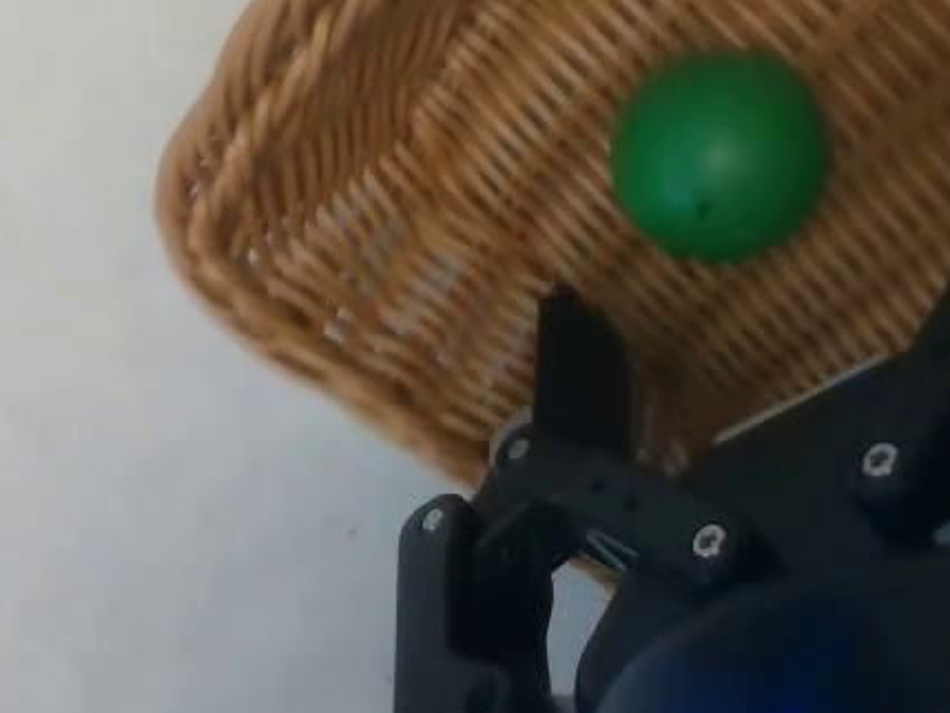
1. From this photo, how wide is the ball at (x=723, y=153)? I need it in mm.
I'd say 45 mm.
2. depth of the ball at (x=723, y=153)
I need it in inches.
The depth is 10.3 in.
